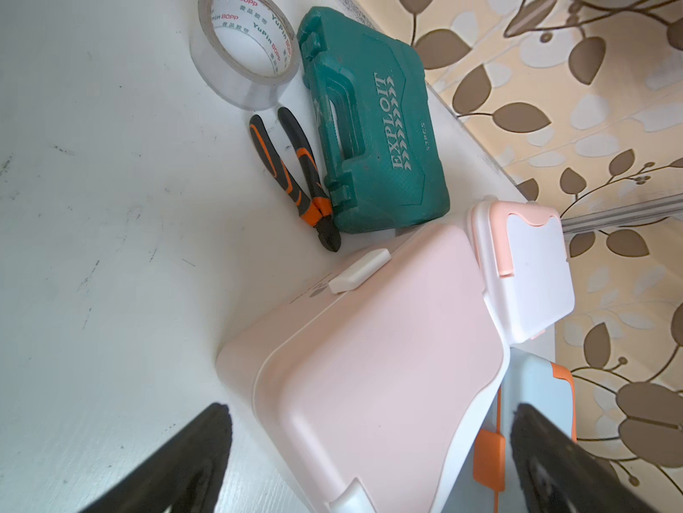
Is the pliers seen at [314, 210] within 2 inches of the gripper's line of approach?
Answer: no
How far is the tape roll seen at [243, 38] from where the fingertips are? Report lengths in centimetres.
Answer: approx. 38.2 centimetres
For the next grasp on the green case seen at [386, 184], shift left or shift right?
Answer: right
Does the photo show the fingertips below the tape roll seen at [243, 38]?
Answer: yes
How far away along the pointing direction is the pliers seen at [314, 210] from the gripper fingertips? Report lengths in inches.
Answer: approx. 9.7 inches
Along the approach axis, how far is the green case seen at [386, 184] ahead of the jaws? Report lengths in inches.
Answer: approx. 11.2 inches
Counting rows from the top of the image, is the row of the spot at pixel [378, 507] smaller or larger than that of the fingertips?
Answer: larger
